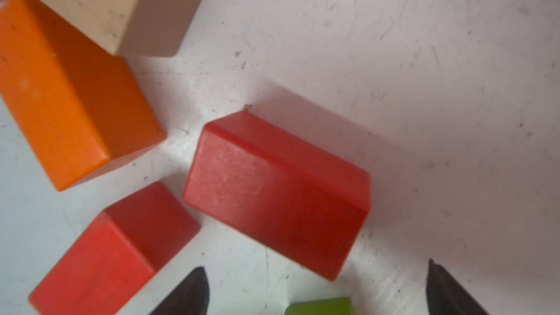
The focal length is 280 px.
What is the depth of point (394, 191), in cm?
11.6
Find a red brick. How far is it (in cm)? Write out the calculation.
Location: (274, 192)
Opposite edges: (196, 149), (359, 231)
Span in the image = sqrt((359 - 196)**2 + (231 - 149)**2) = 182 px
Actual span ~ 5.8 cm
Distance from the camera = focal length * actual span / span in the image = 280 * 5.8 / 182 = 8.9 cm
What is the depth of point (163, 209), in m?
0.121
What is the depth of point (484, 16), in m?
0.100
